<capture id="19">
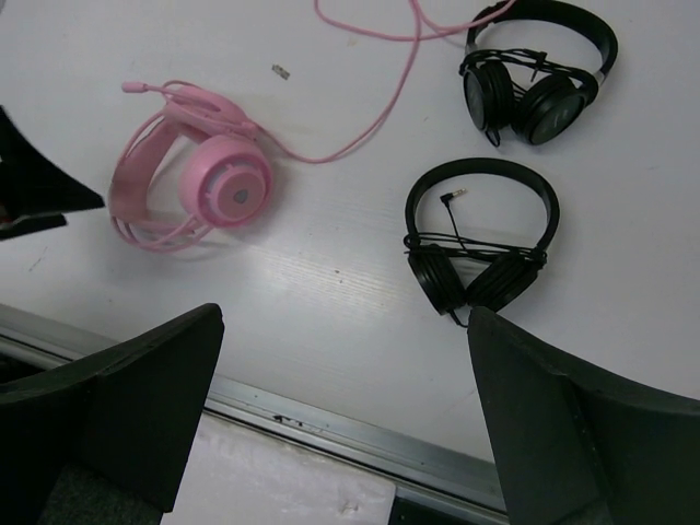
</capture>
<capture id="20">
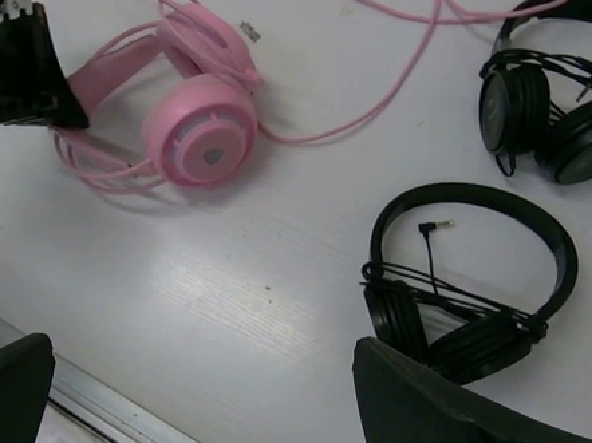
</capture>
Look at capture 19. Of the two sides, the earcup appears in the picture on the left.
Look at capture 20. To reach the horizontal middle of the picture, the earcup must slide right.
